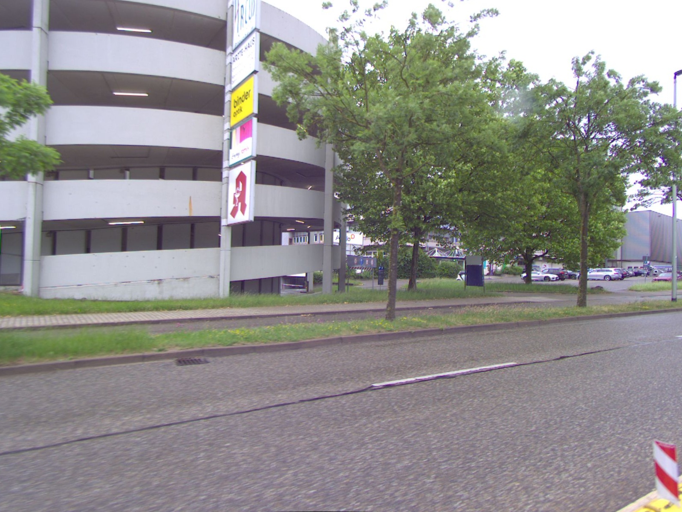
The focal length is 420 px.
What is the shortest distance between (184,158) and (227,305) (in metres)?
9.17

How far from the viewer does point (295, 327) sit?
9.47 m

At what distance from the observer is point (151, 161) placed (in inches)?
819

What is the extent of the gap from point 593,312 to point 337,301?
9.61 meters

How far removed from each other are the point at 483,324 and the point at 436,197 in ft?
27.3

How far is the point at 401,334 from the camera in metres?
9.86

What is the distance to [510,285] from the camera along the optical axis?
31.8 metres

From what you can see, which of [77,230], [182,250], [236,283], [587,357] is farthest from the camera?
[236,283]

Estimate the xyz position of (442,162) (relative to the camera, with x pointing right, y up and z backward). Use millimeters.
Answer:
(2798, 2464, -11722)

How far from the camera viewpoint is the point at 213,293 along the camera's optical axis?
18.5 m

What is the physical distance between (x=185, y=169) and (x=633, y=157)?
65.9 ft

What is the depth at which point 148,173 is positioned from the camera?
21.2m

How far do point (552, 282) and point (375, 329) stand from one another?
85.5 ft

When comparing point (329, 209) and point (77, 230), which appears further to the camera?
point (329, 209)

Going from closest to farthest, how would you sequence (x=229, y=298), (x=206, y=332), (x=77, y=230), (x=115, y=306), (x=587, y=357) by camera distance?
(x=587, y=357)
(x=206, y=332)
(x=115, y=306)
(x=229, y=298)
(x=77, y=230)

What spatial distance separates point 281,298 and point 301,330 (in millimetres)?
8384

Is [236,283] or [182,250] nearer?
[182,250]

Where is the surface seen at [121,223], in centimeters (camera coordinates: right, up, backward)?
(-1103, 155, -2063)

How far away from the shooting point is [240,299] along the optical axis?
55.7 feet

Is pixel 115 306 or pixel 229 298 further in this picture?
pixel 229 298

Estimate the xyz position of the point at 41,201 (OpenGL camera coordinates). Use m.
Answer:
(-11.76, 2.05, -16.07)

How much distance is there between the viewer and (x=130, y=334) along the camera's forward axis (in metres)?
7.58

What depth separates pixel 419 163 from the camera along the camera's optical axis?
1161cm
